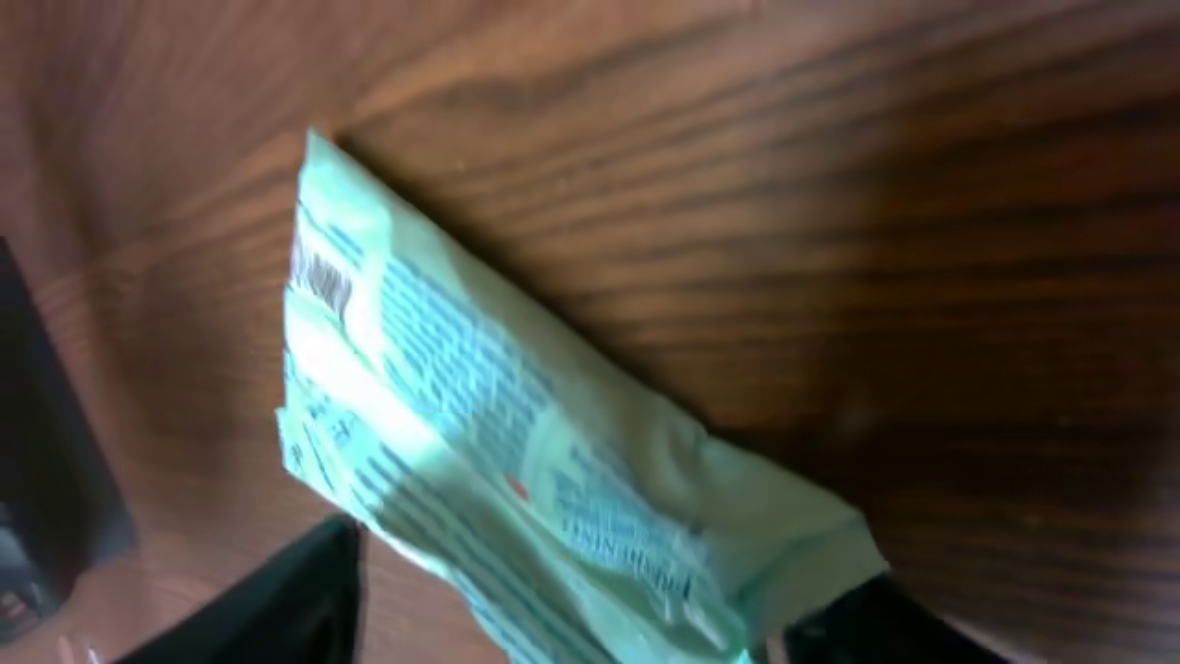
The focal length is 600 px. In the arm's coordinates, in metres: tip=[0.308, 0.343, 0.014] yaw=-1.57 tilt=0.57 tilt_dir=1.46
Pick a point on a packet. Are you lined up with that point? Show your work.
Packet: pixel (535, 443)
Spot straight below the gripper: (589, 542)
Error right in the image ≈ -0.012 m
Error up in the image ≈ 0.013 m
Image right, in the arm's axes = (cos(yaw), sin(yaw)) = (cos(-1.57), sin(-1.57)) = (0.001, -1.000)
Image up, in the arm's axes = (-sin(yaw), cos(yaw)) = (1.000, 0.001)
Move = error right · image right + error up · image up = -0.012 · (0.001, -1.000) + 0.013 · (1.000, 0.001) = (0.013, 0.012) m
Goal = tip + move = (0.308, 0.343) + (0.013, 0.012) = (0.321, 0.355) m
Length of the move = √(0.013² + 0.012²) = 0.018 m
Lined up (within 0.02 m)? 0.018 < 0.02, so yes
